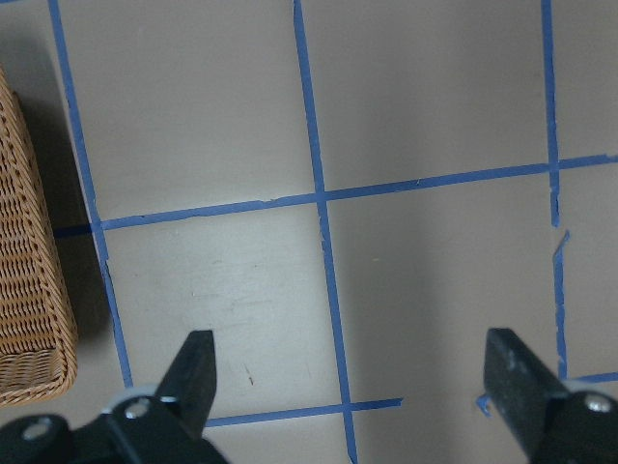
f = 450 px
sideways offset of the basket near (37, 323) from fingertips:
312 mm to the left
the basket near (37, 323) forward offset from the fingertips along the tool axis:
288 mm
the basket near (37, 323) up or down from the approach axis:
down
